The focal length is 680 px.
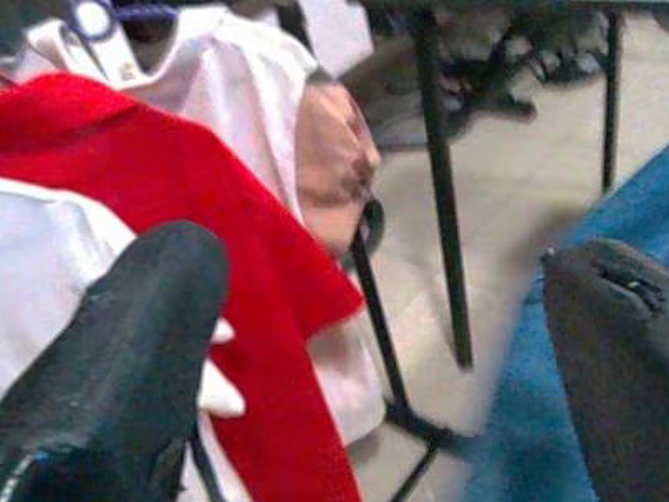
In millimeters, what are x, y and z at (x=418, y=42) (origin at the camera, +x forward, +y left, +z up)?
(838, -107, 266)

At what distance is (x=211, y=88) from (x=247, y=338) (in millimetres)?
240

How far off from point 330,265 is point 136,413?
575 mm

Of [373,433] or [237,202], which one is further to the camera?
[373,433]

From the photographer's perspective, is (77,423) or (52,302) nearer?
(77,423)

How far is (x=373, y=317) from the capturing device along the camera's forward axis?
3.239ft

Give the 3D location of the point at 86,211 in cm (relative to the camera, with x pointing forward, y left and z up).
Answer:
(46.1, 17.3, 2.7)

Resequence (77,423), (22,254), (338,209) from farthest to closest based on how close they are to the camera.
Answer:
(338,209) > (22,254) > (77,423)

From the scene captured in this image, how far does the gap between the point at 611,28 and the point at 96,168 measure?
914mm

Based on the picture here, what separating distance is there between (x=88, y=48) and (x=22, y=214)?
16.8cm

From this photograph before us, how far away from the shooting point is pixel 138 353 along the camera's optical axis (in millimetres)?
69

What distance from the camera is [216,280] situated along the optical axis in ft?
0.31

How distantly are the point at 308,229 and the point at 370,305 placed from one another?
13.91 inches

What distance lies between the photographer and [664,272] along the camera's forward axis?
8.1 cm

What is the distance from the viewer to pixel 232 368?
67.5 cm

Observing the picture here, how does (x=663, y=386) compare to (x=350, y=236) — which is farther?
(x=350, y=236)

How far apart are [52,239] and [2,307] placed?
0.262ft

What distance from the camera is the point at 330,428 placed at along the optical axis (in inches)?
30.50

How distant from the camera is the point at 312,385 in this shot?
28.51 inches

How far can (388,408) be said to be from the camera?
44.86 inches

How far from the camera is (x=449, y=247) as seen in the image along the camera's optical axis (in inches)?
40.05

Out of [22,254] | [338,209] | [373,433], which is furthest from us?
[373,433]

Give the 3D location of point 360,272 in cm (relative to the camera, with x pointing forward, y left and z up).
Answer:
(93.2, -3.5, -3.0)
